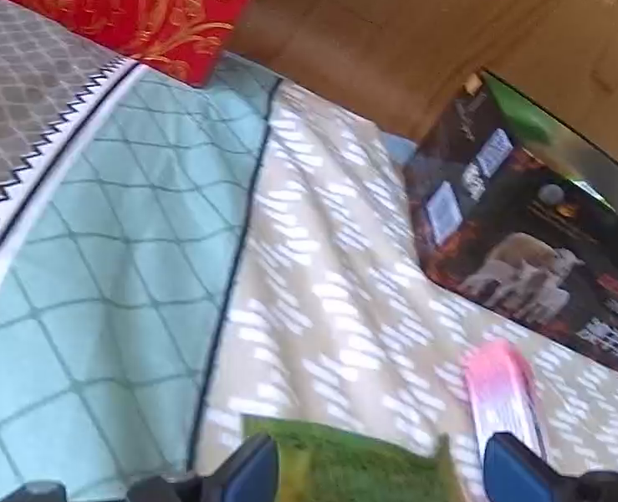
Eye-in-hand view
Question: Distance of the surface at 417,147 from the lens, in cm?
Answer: Maybe 39.4 cm.

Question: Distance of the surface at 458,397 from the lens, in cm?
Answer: Maybe 25.4 cm.

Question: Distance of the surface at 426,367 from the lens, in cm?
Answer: Maybe 25.7 cm.

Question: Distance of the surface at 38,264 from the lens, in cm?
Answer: Maybe 17.8 cm.

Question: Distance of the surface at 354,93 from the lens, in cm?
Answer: Maybe 44.4 cm.

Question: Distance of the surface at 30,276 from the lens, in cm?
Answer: Maybe 17.4 cm.

